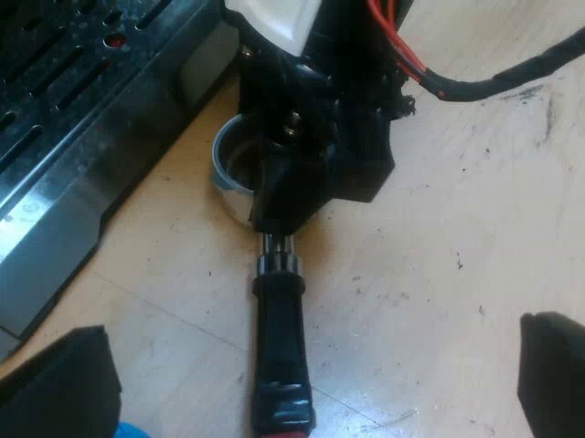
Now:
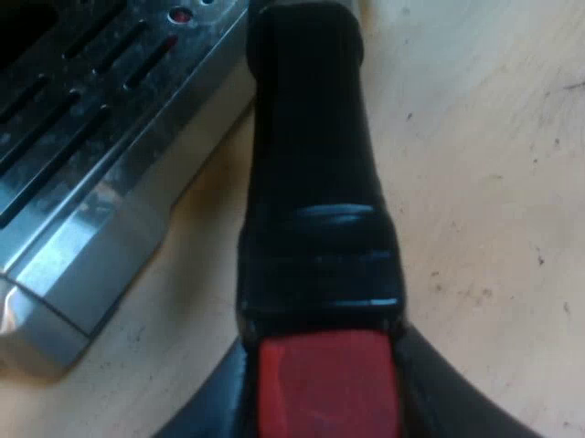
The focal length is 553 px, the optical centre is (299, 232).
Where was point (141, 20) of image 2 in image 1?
[78, 46]
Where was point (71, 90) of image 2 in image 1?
[8, 112]
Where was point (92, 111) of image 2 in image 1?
[25, 131]
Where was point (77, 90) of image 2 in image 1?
[13, 112]
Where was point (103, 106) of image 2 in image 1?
[35, 125]
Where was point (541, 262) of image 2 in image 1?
[460, 266]
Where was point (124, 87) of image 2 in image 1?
[56, 108]
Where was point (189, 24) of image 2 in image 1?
[122, 48]
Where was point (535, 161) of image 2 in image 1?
[463, 170]
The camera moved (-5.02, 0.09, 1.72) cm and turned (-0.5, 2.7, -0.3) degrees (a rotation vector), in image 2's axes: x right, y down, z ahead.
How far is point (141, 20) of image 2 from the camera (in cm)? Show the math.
Match in image 1: (78, 46)
Lens distortion: small
Corrected for the turn = (78, 46) rotated by (0.5, -2.7, 0.3) degrees = (47, 36)
Shift in x = 47 − 141 = -94 px
Pixels from centre = 47 − 299 = -252 px
Depth = (focal length × move right − pixels from centre × move ahead) / shift = (553 × (-5.02) − (-252) × 1.72) / (-94) = (-2776.06 − (-433.44)) / (-94) = -2342.62 / (-94) = 24.9 cm
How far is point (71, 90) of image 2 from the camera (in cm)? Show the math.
Match in image 1: (8, 112)
Lens distortion: small
Corrected for the turn = (8, 112) rotated by (0.5, -2.7, 0.3) degrees = (-26, 102)
Shift in x = -26 − 71 = -97 px
Pixels from centre = -26 − 299 = -325 px
Depth = (focal length × move right − pixels from centre × move ahead) / shift = (553 × (-5.02) − (-325) × 1.72) / (-97) = (-2776.06 − (-559)) / (-97) = -2217.06 / (-97) = 22.9 cm
